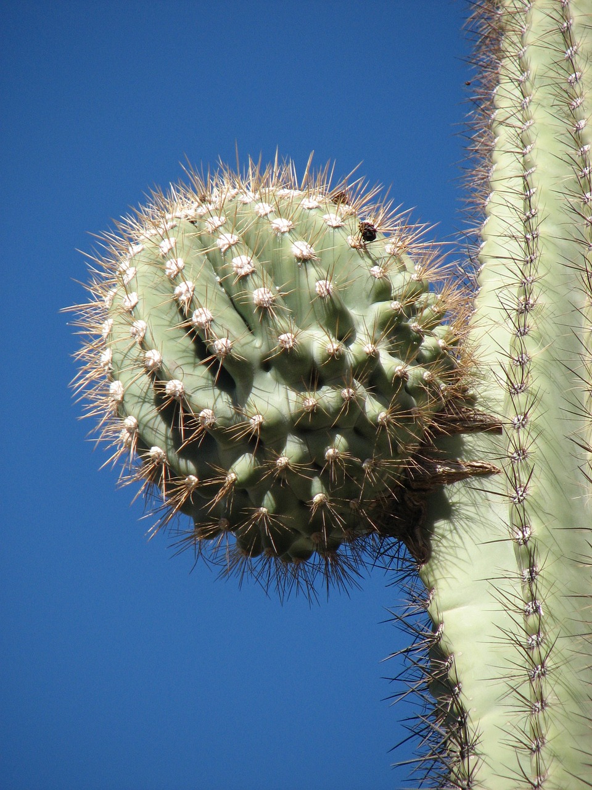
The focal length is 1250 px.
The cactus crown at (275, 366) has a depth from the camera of 80.2 centimetres.
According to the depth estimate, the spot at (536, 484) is 82.8 centimetres from the camera.
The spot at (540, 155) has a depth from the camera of 93.7 centimetres.
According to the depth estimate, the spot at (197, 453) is 81.5 centimetres from the camera.
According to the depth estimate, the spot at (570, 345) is 86.3 centimetres from the camera.
